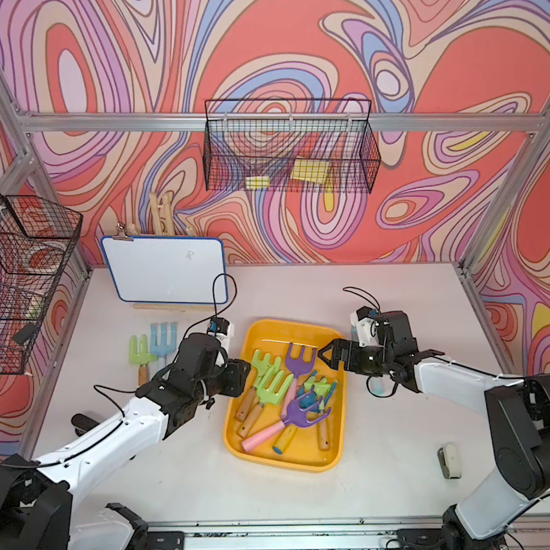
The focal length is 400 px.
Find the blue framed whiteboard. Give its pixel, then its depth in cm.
(193, 263), 98.8 cm
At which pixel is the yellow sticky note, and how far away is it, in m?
(310, 170), 0.912 m
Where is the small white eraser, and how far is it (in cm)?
(449, 458), 82.7 cm
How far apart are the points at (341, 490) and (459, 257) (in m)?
0.824
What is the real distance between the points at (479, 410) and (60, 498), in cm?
53.3
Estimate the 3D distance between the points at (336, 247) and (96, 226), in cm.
70.9
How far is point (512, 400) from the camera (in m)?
0.491
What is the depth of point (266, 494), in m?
0.824
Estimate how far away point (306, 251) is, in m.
1.236
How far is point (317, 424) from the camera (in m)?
0.895
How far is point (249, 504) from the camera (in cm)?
81.4
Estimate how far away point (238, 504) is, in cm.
81.7
